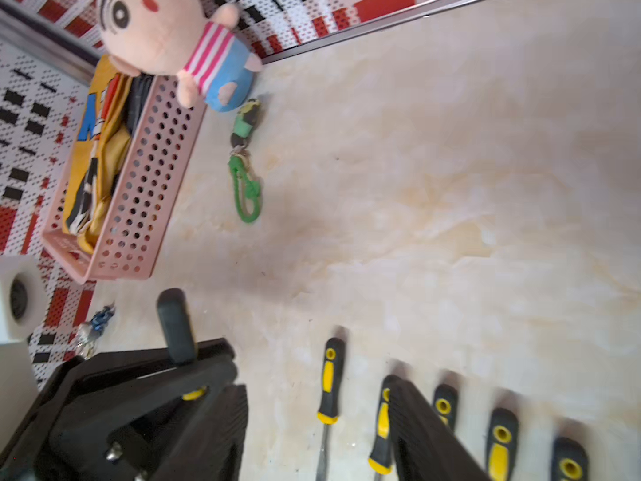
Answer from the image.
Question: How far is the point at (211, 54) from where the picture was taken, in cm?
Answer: 35.1 cm or so.

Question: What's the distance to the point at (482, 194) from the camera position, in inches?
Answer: 9.0 in.

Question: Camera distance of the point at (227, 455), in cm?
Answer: 8.8 cm from the camera.

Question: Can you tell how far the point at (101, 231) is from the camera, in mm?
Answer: 376 mm, roughly.

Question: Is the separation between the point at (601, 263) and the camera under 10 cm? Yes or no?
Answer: no

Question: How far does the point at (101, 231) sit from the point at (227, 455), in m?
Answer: I'd say 0.392 m.

